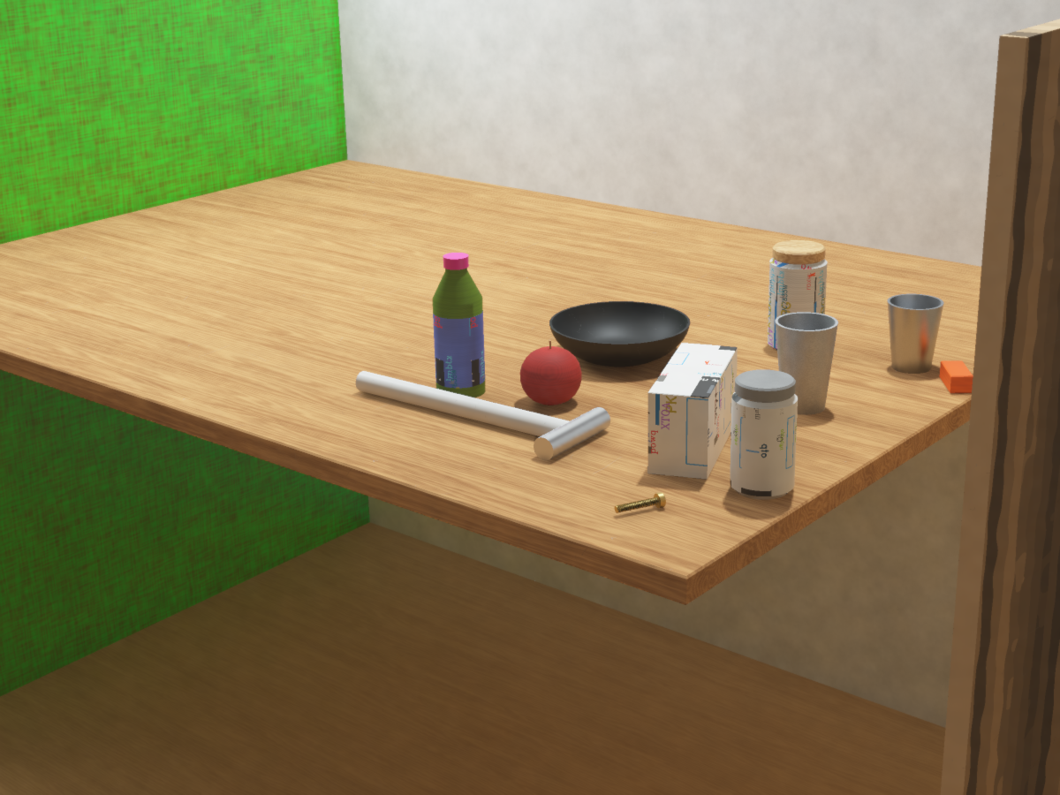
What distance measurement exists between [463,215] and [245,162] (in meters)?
0.504

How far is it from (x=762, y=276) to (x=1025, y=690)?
3.576 feet

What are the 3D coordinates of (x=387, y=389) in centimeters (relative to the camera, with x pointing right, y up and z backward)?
(-17.0, 1.0, -193.2)

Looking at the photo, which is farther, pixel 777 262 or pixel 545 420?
pixel 777 262

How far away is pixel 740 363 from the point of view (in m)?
2.041

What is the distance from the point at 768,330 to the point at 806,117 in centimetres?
59.9

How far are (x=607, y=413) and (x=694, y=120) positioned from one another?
3.291 feet

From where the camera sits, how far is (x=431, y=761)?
264.4 cm

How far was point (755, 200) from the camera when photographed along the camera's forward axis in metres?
2.655

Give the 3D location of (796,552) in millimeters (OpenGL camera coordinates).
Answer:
(460, -268, -2804)

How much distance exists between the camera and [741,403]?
1.620 m

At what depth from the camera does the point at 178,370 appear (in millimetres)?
2062

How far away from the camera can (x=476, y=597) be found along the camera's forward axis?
10.446 feet

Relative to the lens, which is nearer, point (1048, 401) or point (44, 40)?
point (1048, 401)

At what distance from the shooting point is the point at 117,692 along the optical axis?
2.874 meters

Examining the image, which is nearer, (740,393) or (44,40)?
(740,393)

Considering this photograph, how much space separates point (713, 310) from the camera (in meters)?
2.252
